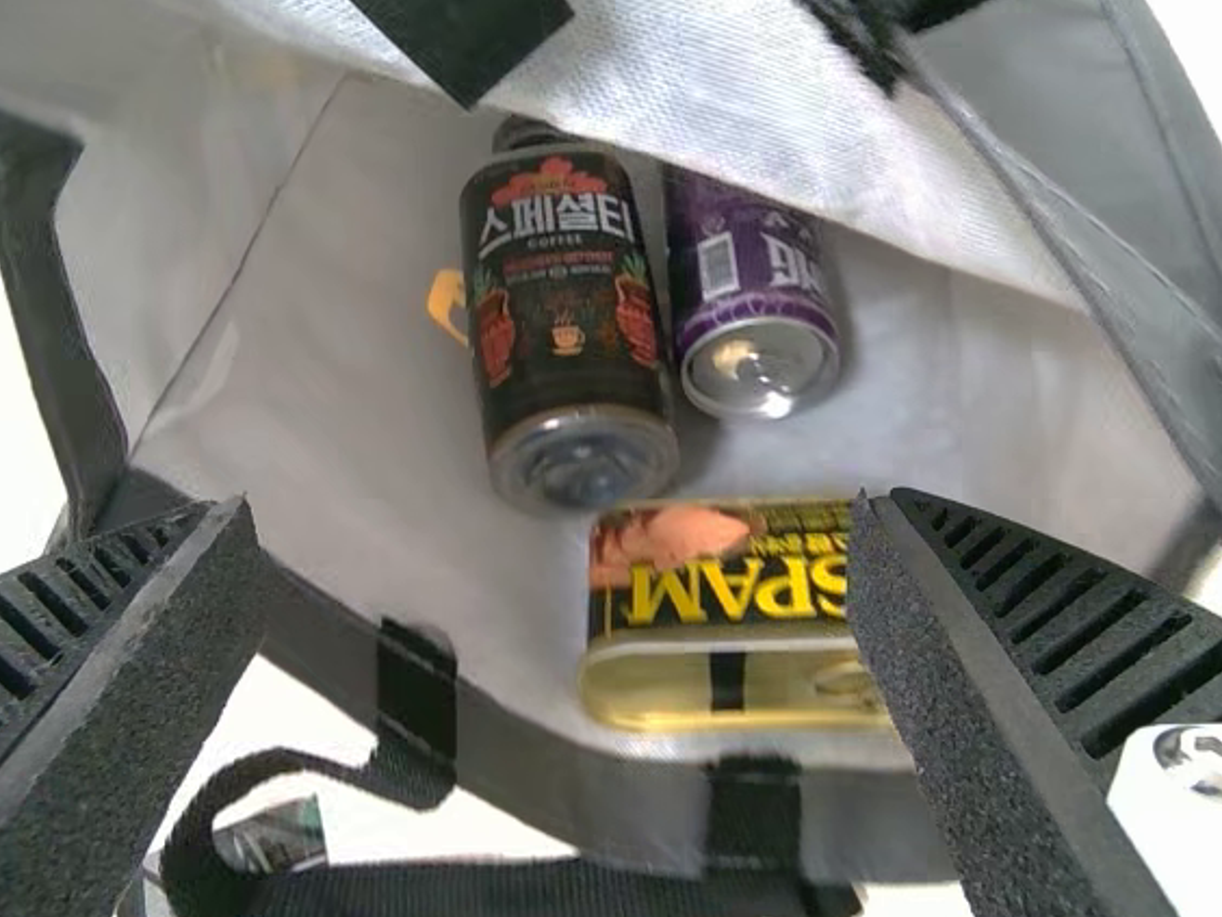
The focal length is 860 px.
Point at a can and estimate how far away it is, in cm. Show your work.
Position in the image: (757, 345)
Endpoints: (671, 297), (829, 289)
Span in pixels = sqrt((829 - 671)^2 + (297 - 289)^2) = 158 px
Physical span: about 5.3 cm
Distance = focal length * physical span / span in pixels = 860 * 5.3 / 158 = 28.8 cm
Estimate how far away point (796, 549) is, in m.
0.23
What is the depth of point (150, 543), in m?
0.10
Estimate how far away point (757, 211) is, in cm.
29.6
